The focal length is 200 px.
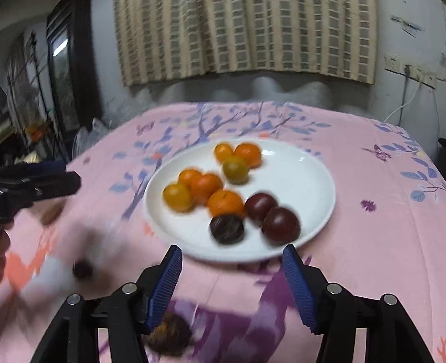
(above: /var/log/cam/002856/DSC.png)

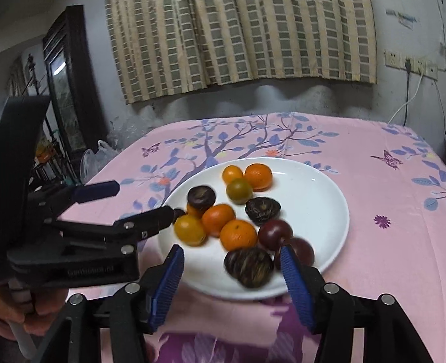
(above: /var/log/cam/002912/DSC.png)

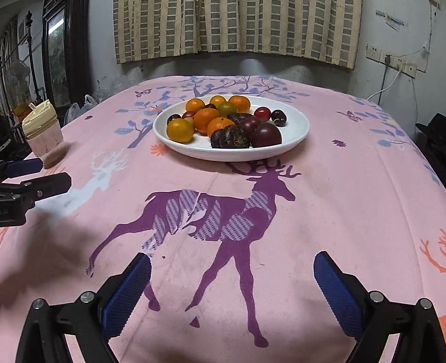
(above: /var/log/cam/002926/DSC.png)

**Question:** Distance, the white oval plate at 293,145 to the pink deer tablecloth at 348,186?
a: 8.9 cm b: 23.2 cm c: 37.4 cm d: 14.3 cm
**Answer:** a

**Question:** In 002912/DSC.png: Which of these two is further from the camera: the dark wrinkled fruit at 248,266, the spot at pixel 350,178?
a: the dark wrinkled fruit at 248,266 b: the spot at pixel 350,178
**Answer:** b

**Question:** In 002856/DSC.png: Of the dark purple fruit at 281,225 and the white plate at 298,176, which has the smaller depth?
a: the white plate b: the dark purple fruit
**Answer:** b

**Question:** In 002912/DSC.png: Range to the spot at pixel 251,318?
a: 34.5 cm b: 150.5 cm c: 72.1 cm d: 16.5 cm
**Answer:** d

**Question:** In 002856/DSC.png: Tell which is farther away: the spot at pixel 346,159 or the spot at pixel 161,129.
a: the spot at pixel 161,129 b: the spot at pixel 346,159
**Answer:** a

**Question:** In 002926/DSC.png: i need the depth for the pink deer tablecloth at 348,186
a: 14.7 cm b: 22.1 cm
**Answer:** b

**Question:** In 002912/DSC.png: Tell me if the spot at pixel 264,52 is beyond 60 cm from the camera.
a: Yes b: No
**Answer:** a

